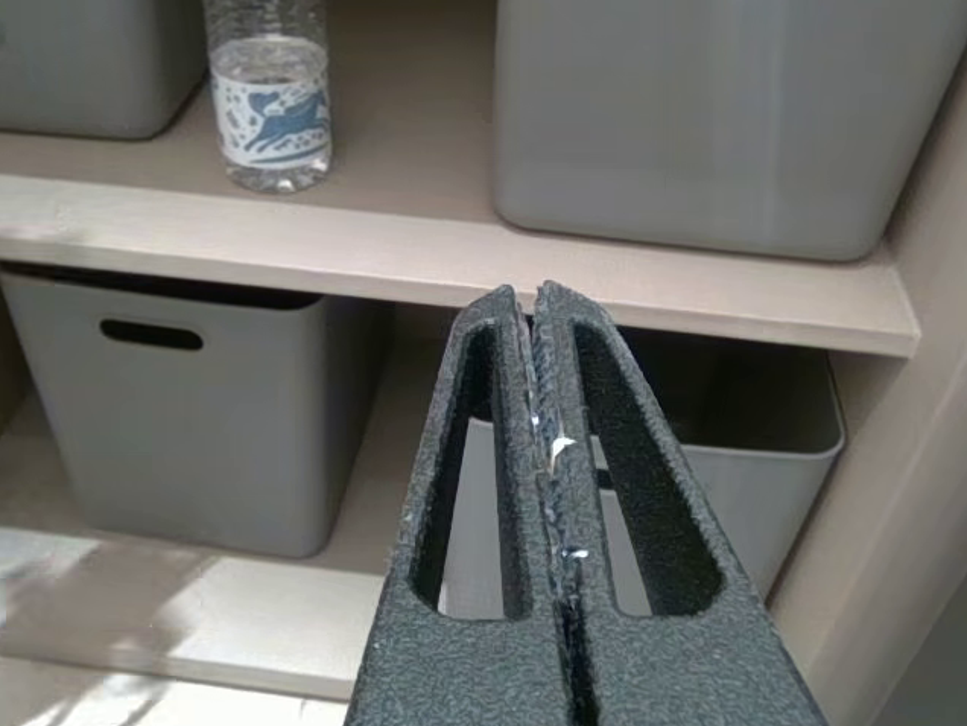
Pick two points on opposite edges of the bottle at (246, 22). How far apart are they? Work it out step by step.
True span ≈ 6.9 cm
Edge pixels: (204, 25), (326, 19)
Apparent span = √((326 - 204)² + (25 - 19)²) = 122 px
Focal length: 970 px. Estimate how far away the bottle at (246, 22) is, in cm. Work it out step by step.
Depth = focal length · true span / apparent span = 970 · 6.9 / 122 = 54.9 cm
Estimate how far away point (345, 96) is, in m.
0.707
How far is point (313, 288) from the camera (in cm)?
55.6
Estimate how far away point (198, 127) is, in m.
0.657
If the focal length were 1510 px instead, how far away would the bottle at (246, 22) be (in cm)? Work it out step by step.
Depth = focal length · true span / apparent span = 1510 · 6.9 / 122 = 85.4 cm
